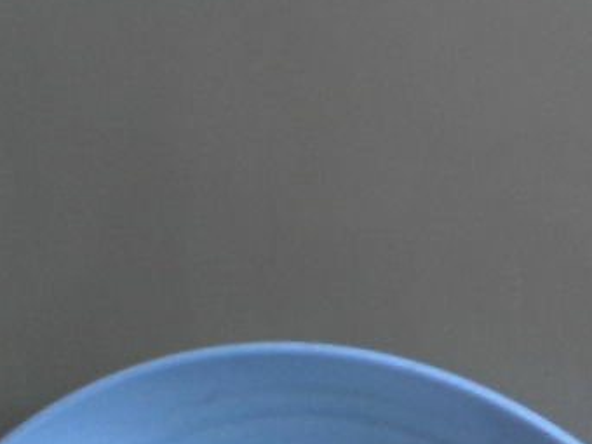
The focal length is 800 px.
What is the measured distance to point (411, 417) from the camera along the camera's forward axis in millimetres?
195

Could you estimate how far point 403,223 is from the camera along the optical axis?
20.8 centimetres

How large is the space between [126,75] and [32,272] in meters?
0.060

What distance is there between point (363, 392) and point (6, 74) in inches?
5.28

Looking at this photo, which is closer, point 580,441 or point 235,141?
point 580,441

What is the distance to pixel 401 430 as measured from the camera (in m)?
0.198

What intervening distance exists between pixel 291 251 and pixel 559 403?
0.079 metres

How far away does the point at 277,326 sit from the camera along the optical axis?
215 mm

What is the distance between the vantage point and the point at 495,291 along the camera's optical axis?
20.2 centimetres

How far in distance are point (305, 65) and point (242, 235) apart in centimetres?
4.9

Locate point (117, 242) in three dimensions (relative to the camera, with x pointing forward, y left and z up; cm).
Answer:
(22.6, 4.8, -0.6)

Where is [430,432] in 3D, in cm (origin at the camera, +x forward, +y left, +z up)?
(19.6, -3.3, -5.1)

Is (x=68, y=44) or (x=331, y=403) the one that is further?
(x=68, y=44)

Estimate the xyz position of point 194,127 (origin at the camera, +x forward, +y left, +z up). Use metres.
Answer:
(0.222, 0.027, 0.026)

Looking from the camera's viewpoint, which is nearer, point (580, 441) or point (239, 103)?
point (580, 441)

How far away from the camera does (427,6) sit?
20.9cm

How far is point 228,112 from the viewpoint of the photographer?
0.220m

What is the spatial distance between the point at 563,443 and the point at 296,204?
0.292 ft

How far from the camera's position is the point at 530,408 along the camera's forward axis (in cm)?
19.9

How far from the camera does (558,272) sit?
19.9cm

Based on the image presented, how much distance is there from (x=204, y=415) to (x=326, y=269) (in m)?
0.047
